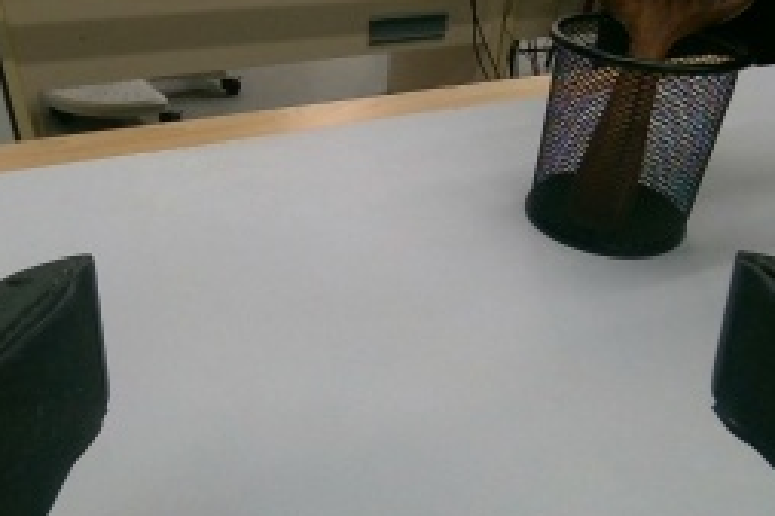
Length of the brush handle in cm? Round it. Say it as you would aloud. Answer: eight centimetres
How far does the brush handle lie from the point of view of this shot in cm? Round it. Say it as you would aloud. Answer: thirty-two centimetres
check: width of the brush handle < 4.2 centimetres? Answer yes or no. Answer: yes
